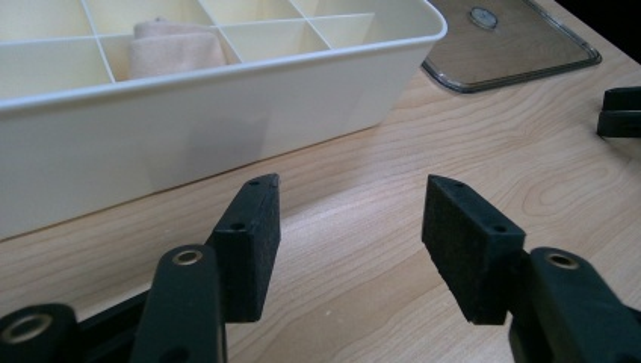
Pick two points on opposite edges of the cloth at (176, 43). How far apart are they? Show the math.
True size ≈ 4.5 cm
Endpoints: (130, 50), (218, 38)
Size in the image = √((218 − 130)² + (50 − 38)²) = 89 px
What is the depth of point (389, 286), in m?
0.173
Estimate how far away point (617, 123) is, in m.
0.300
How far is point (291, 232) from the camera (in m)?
0.175
